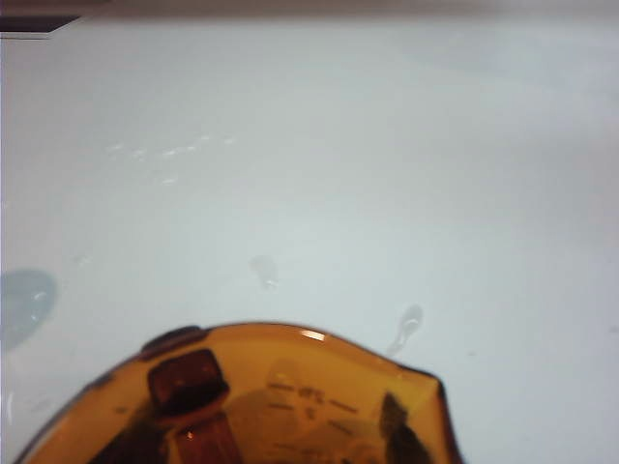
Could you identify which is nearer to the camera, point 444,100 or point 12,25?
point 444,100

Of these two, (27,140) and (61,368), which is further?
(27,140)

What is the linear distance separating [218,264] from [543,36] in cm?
26.3

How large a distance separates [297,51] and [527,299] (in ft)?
0.825

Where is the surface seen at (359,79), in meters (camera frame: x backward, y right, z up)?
(-0.278, 0.028, 0.095)

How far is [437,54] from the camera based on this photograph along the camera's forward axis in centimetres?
29.0

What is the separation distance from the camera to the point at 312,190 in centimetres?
20.0

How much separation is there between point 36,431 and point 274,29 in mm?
330

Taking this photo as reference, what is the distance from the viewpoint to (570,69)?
0.254m

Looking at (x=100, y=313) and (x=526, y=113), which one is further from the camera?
(x=526, y=113)

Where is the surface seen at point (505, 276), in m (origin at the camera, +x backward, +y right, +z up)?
(-0.151, 0.065, -0.016)

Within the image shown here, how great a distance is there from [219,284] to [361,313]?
0.180ft

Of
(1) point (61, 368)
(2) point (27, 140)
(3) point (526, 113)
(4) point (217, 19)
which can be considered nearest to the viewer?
(1) point (61, 368)

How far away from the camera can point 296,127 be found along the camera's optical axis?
244mm

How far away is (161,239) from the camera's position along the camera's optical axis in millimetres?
188

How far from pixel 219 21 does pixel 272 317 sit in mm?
339

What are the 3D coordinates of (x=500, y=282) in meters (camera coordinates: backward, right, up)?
(-0.150, 0.063, -0.018)

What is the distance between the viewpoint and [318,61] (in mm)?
306

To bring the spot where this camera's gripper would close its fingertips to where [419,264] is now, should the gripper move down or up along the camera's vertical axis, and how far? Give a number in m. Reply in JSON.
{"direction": "up", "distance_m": 0.025}

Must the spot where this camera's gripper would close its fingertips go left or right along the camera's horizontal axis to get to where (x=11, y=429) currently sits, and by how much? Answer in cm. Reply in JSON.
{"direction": "left", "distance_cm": 8.3}

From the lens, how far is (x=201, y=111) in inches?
10.70

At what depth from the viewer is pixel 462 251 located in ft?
0.533

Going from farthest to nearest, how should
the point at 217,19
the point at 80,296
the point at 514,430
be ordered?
1. the point at 217,19
2. the point at 80,296
3. the point at 514,430

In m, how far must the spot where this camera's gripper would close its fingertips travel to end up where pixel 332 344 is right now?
0.047

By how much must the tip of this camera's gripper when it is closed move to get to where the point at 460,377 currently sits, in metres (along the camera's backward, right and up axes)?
(-0.032, 0.051, -0.005)

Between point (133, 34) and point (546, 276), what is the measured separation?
403mm

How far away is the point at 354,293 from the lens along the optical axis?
15.4 cm
